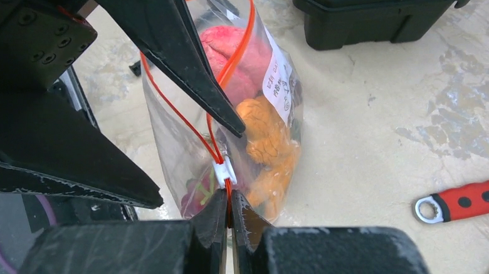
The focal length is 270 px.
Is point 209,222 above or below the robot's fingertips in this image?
Below.
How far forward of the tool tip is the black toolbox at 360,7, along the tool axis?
Approx. 24.6 cm.
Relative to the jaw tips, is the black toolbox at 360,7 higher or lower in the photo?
Higher.
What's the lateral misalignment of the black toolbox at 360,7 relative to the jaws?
15.6 cm to the right.
